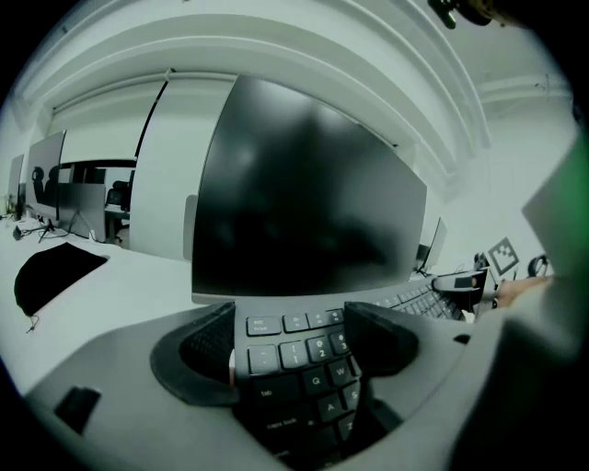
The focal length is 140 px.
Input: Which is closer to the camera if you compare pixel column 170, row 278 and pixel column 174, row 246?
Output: Pretty sure it's pixel column 170, row 278.
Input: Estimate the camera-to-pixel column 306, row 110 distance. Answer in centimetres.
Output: 16.5 cm or so.
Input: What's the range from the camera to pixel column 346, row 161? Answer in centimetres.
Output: That's 20.2 cm.
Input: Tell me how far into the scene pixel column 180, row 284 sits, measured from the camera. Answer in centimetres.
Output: Estimated at 33.3 cm.
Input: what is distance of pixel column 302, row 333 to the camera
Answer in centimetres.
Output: Roughly 7.8 cm.
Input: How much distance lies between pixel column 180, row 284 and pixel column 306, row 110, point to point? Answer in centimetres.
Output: Around 51.4 cm, point to point.
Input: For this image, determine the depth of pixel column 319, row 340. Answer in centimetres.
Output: Close to 7.5 cm.
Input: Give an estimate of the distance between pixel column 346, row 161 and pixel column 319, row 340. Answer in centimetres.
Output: Around 23.6 cm, point to point.
